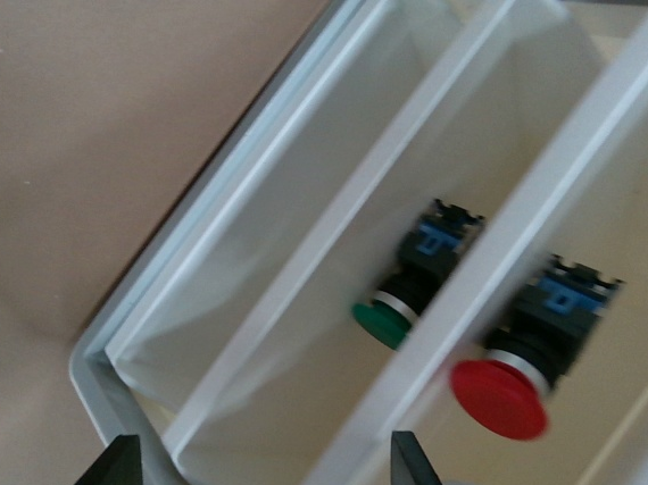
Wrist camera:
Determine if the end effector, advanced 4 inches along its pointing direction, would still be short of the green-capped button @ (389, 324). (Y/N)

N.

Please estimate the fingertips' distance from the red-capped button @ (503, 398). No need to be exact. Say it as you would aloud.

Four inches.

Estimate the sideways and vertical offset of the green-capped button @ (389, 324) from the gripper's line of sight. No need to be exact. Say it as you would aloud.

Two inches right / one inch up.

